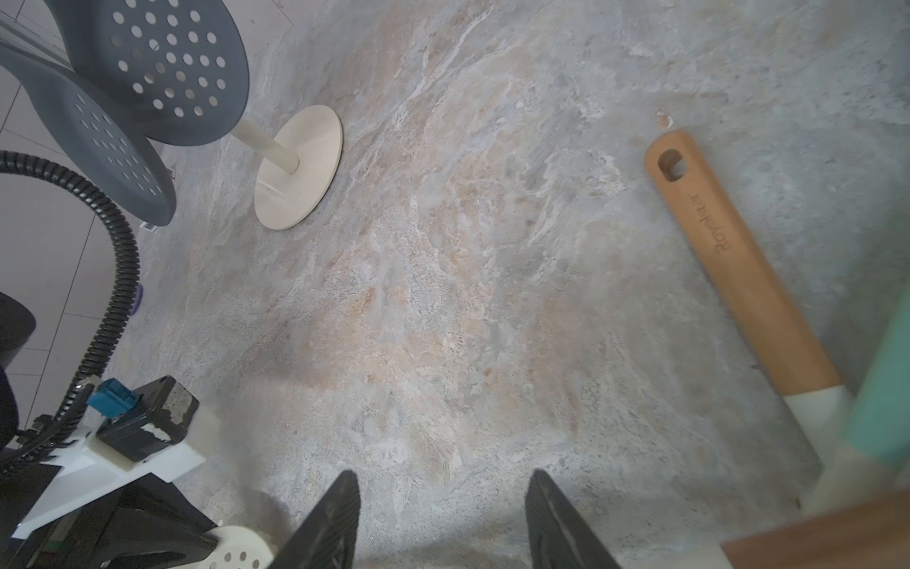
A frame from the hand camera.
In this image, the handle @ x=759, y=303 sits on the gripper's right.
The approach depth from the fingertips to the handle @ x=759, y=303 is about 6.0 cm.
